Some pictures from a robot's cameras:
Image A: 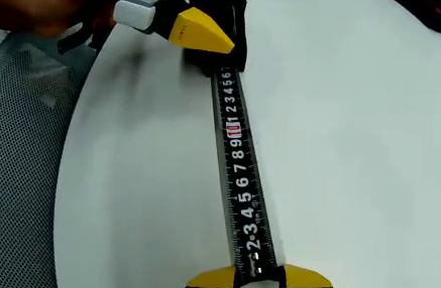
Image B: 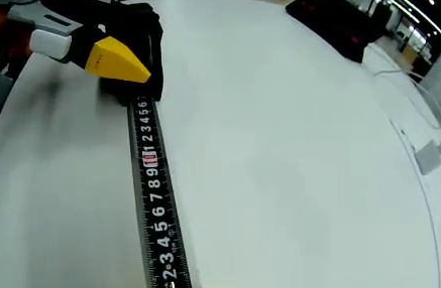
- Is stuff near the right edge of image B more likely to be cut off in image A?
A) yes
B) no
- A)
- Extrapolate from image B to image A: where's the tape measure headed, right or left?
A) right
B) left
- A)
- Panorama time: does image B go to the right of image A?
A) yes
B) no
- A)
